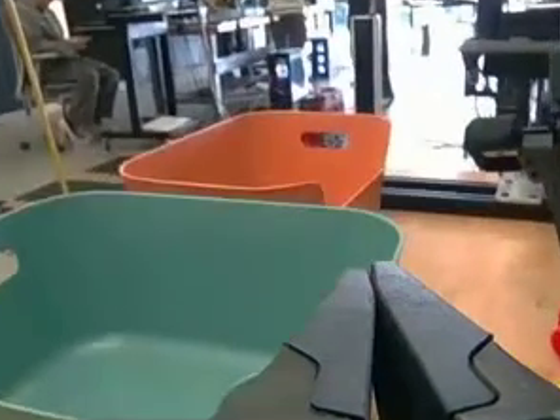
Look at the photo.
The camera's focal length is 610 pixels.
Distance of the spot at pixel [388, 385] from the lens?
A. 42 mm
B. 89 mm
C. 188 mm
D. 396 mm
B.
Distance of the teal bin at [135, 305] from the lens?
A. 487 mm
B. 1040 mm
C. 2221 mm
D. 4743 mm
A.
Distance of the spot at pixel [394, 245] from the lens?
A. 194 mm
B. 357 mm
B.
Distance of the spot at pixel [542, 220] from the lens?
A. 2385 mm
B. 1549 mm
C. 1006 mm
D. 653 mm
D.
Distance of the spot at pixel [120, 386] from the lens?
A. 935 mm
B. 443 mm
B.
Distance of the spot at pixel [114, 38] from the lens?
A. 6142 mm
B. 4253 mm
B.
